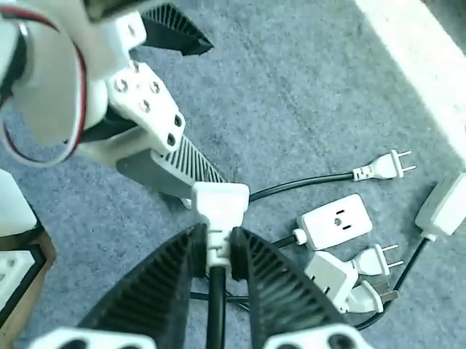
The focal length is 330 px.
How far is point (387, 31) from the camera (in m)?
0.319
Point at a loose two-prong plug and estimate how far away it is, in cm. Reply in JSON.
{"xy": [379, 169], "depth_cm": 27.3}
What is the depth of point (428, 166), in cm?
29.2
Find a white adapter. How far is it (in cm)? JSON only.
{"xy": [443, 208], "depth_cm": 25.7}
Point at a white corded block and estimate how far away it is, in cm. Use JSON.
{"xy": [219, 208], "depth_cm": 12.9}
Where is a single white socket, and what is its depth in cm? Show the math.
Position in the image: (331, 221)
Endpoints: (307, 235), (366, 210)
Span in pixels = √((366 − 307)² + (235 − 210)²) = 64 px
Actual span ≈ 5.1 cm
Distance = focal length × actual span ÷ span in pixels = 330 × 5.1 ÷ 64 = 26.3 cm
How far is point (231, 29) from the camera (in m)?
0.293
